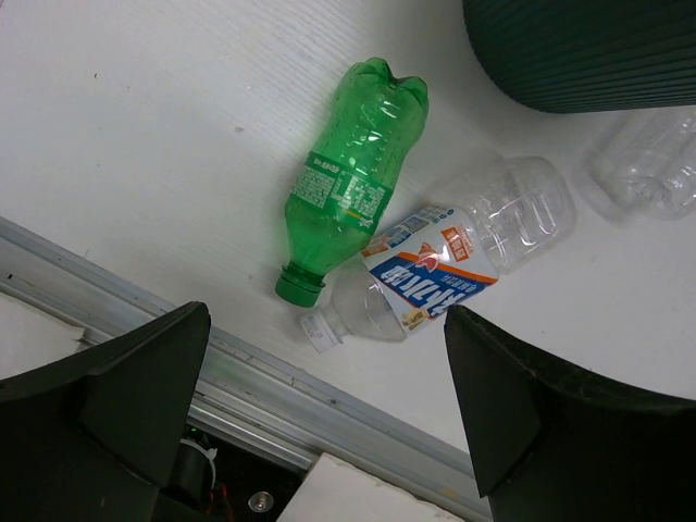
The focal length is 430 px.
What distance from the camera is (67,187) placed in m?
0.285

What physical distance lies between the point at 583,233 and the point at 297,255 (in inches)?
9.46

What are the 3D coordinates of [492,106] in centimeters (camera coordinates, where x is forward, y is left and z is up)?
(31.5, -11.3, 11.8)

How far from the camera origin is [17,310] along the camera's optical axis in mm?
286

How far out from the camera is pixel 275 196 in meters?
0.306

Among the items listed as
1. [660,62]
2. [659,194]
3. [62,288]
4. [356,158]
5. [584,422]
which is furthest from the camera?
[659,194]

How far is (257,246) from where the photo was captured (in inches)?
12.32

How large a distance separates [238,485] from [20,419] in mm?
326

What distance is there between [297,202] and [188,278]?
10.7 centimetres

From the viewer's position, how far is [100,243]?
0.296 metres

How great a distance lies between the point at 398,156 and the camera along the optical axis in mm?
266

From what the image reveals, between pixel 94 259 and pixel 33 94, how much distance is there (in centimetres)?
11.1

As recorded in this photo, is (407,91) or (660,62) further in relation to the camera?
(407,91)

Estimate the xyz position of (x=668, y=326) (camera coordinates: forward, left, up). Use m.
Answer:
(0.385, -0.300, -0.056)

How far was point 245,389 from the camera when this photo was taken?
34.3 centimetres

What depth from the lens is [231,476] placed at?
13.55 inches

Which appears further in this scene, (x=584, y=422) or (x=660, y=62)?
(x=660, y=62)

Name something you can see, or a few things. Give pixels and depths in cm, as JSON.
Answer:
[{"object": "green bottle", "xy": [355, 179], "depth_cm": 25.3}, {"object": "labelled bottle", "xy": [457, 256], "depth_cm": 26.8}, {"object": "metal rail", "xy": [261, 381], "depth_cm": 34.3}, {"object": "bin wall", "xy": [587, 49], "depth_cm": 20.5}]
